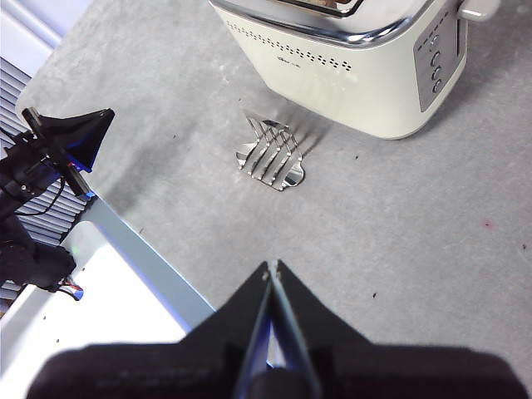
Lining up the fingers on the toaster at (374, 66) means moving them 9 cm to the right and 6 cm up.
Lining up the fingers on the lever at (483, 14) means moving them 17 cm to the right and 10 cm up.
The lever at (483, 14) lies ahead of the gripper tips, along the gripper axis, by 24 cm.
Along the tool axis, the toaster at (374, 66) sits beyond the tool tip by 23 cm.
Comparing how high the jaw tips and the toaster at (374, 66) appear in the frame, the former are lower.
